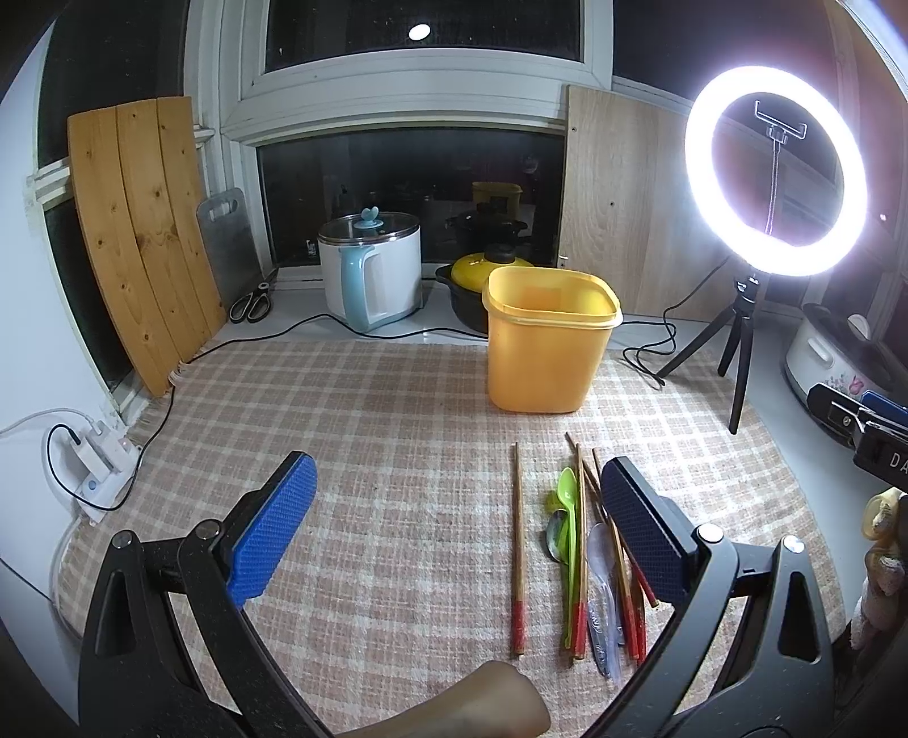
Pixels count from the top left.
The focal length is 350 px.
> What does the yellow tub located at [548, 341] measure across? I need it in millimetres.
126 millimetres.
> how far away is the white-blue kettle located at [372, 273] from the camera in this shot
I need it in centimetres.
49.1 centimetres.
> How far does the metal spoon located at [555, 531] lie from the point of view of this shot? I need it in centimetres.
27.8 centimetres.
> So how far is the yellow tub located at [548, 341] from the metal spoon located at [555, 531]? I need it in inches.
7.1 inches.
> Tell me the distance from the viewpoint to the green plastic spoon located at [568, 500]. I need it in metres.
0.297 metres.
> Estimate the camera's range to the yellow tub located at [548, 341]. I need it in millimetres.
336 millimetres.
